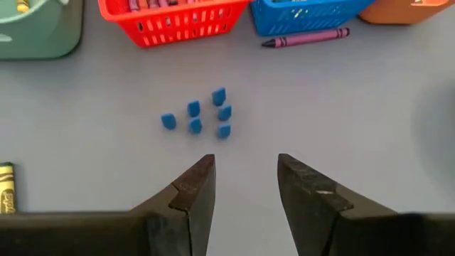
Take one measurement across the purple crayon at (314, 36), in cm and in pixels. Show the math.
Real size: about 9.2 cm
Edge pixels: (261, 45), (349, 31)
Size in pixels = sqrt((349 - 261)^2 + (45 - 31)^2) = 89 px
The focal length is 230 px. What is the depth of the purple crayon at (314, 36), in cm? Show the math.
Depth = focal length * real size / size in pixels = 230 * 9.2 / 89 = 23.8 cm
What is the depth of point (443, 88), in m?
0.23
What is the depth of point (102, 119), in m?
0.19
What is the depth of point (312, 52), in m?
0.23
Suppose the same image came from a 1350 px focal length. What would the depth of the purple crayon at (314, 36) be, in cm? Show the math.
Depth = focal length * real size / size in pixels = 1350 * 9.2 / 89 = 139.6 cm
